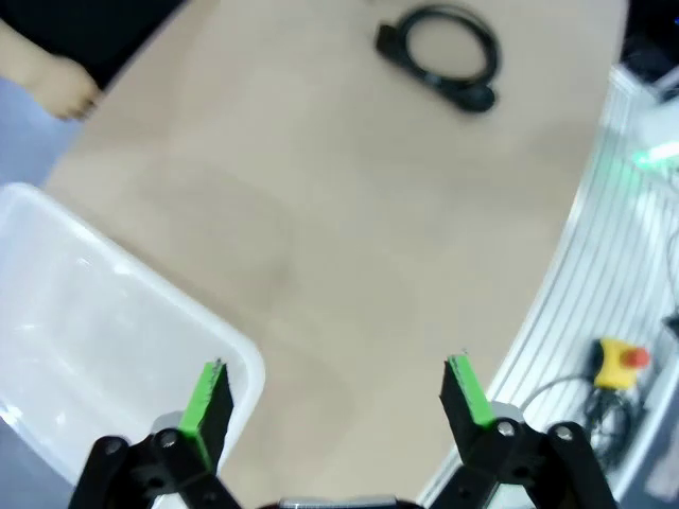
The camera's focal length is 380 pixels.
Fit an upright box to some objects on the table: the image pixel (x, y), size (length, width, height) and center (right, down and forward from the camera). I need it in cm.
1. coiled black cable: [475, 93]; [17.5, 16.2, 3.1]; [15.2, -27.3, 43.1] cm

